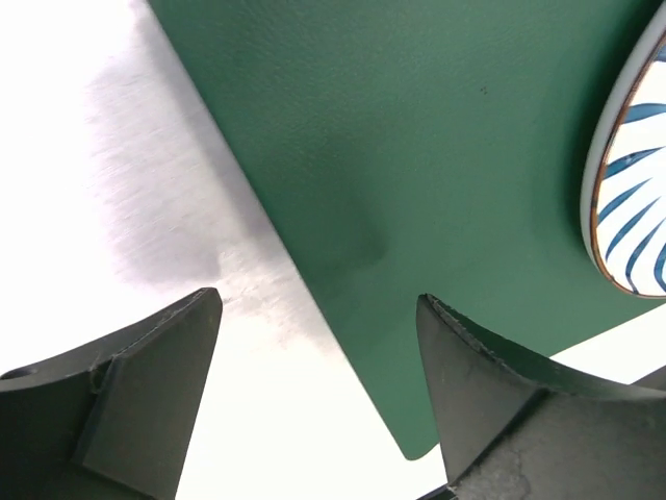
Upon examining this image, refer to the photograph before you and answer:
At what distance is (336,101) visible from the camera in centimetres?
13.2

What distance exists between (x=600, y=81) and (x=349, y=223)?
0.370 ft

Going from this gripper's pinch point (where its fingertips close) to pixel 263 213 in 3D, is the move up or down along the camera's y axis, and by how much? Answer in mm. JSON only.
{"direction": "up", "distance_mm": 32}

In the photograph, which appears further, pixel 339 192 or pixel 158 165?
pixel 339 192

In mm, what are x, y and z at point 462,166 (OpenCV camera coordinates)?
(52, -35, 161)

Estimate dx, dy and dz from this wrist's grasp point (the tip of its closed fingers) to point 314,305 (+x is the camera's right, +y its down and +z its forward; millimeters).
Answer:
(-2, 5, 32)

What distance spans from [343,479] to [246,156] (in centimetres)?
23.8

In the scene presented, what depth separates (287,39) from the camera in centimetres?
11.8

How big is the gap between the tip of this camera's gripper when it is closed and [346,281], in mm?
28

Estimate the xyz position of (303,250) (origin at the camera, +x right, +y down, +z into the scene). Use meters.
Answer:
(-0.011, -0.002, 0.159)

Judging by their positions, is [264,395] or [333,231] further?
[264,395]

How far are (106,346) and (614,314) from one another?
0.930ft

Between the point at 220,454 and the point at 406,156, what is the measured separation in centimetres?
18.4

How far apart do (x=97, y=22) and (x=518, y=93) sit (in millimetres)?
138

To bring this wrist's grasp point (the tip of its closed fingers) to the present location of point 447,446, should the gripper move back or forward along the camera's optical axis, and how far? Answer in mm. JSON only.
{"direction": "back", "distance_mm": 41}

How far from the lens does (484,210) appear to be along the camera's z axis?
0.177 metres

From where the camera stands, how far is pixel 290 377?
203 mm

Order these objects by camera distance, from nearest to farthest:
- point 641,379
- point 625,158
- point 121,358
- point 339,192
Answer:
point 121,358
point 339,192
point 625,158
point 641,379

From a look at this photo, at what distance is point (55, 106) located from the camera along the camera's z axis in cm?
11.2

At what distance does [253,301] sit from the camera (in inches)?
6.70

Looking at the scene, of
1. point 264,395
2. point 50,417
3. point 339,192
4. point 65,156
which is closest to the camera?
point 50,417

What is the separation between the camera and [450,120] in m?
0.148

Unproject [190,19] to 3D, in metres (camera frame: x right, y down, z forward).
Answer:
(-0.037, -0.063, 0.108)

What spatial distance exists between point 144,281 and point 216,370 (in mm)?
58

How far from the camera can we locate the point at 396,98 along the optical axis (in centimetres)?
13.8

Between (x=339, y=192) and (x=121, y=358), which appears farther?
(x=339, y=192)

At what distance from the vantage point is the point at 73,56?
0.107 meters
